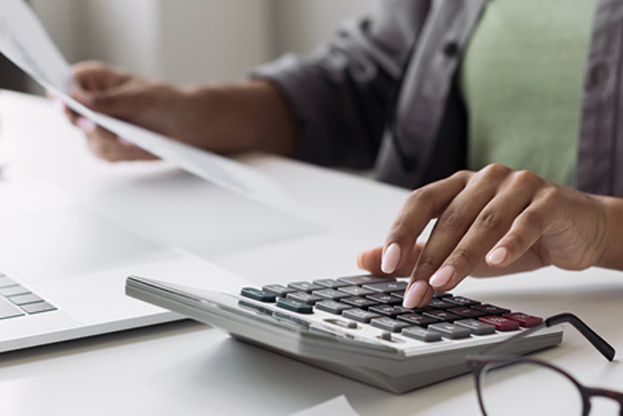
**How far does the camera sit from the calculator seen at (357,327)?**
651 millimetres

